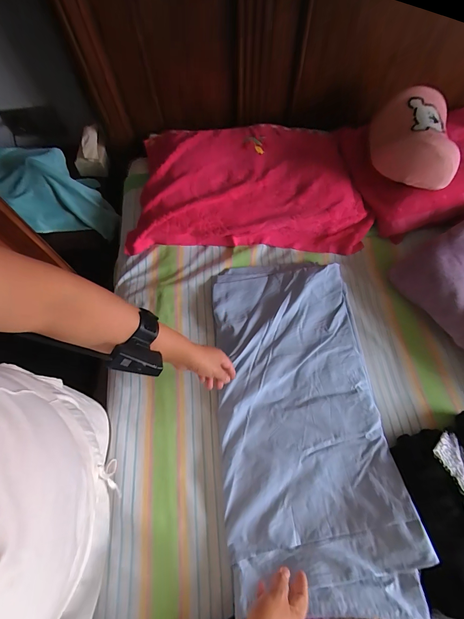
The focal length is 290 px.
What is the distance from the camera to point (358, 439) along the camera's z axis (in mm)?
583

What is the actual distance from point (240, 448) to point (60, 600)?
33.5cm

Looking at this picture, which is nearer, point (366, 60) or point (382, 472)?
point (382, 472)

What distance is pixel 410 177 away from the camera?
0.710 meters

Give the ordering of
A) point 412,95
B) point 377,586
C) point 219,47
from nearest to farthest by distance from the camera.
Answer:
point 377,586 < point 219,47 < point 412,95

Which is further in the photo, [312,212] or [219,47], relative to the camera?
[312,212]

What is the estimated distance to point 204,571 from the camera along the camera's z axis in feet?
1.748

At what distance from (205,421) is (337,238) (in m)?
0.578

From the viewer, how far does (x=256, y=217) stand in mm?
781

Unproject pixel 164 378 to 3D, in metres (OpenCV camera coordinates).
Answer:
(-0.150, 0.155, 0.650)

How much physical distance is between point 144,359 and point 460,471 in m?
0.591

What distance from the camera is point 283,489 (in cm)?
55.6

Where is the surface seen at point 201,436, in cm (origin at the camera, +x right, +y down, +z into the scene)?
(-6.5, 27.0, 61.9)

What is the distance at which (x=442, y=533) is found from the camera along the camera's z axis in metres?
0.500

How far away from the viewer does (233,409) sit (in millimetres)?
601

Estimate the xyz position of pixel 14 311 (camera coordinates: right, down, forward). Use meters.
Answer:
(-0.217, 0.002, 0.292)

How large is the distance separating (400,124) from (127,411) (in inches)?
37.79

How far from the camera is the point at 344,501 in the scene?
544 millimetres

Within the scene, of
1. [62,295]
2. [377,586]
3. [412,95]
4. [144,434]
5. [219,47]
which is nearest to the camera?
[62,295]

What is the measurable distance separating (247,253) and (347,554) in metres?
0.646

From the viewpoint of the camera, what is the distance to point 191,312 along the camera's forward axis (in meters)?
0.728

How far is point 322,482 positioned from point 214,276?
1.668 feet

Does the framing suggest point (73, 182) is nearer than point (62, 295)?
No
